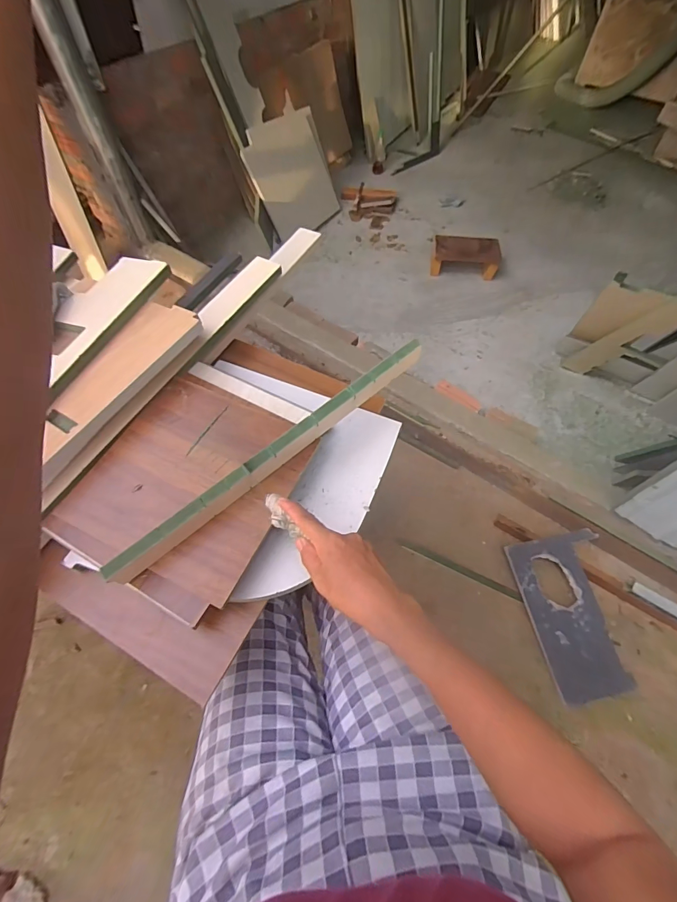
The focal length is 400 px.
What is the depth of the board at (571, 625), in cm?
100.9
